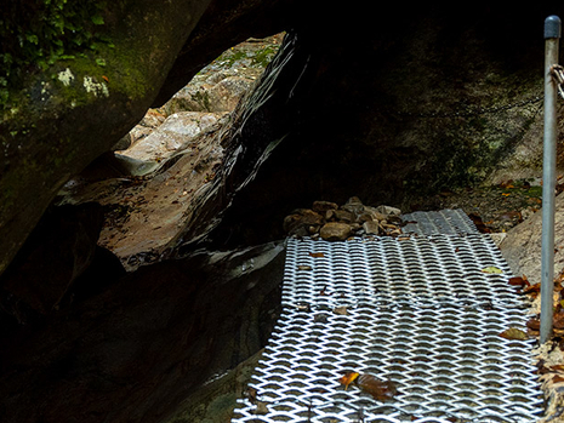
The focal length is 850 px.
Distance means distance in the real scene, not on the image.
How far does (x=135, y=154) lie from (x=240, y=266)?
8.94m

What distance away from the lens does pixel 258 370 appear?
4.81 m

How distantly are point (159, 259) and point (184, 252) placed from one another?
32 centimetres

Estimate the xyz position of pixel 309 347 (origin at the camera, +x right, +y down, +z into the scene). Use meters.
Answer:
(0.15, 0.79, 5.05)

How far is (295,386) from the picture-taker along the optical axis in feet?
15.2

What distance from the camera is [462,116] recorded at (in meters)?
8.87

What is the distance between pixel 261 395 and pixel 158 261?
17.9ft

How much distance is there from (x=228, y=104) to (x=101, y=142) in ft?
50.4

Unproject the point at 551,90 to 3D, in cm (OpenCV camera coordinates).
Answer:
(133, -62, 441)

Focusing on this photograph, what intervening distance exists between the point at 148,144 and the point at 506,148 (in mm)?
9622

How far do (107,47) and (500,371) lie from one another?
2.68 m

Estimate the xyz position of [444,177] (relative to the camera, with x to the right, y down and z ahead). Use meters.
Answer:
(1.59, -0.35, 8.73)

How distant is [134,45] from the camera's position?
4343 millimetres

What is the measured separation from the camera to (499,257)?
642 centimetres

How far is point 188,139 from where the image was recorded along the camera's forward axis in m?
16.9

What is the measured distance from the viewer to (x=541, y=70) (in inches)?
333

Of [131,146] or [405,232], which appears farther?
[131,146]

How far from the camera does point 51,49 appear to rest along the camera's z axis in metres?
3.90

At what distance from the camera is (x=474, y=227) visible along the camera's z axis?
7.35m
